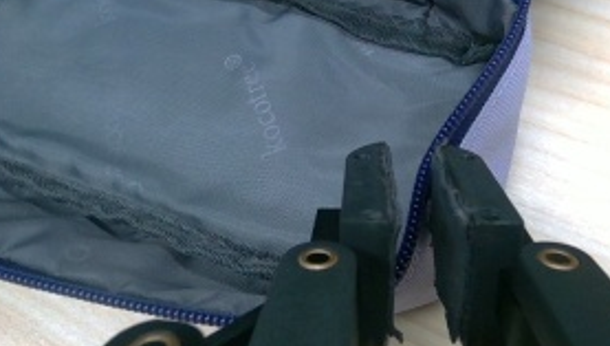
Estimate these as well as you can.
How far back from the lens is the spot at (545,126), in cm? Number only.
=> 14.5
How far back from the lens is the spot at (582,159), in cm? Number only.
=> 13.9
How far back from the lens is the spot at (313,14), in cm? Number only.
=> 18.2
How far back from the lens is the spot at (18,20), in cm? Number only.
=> 20.7
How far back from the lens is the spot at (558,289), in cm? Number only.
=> 6.0
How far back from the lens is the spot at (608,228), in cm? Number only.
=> 12.9
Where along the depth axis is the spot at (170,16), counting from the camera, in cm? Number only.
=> 19.5
